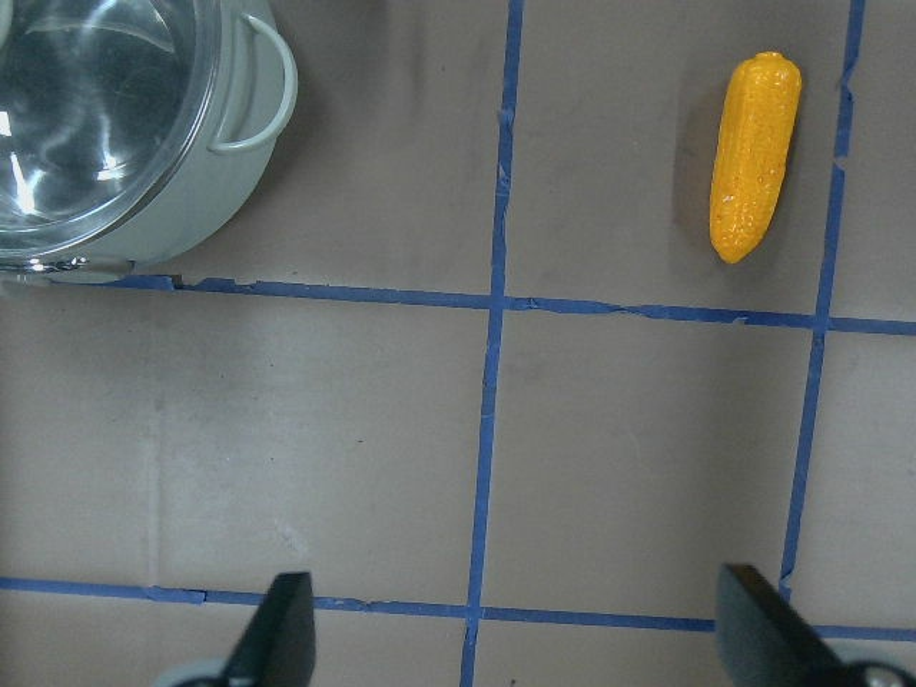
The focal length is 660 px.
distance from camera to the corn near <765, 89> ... 42 cm
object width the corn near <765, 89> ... 4 cm
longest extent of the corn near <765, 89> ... 14 cm
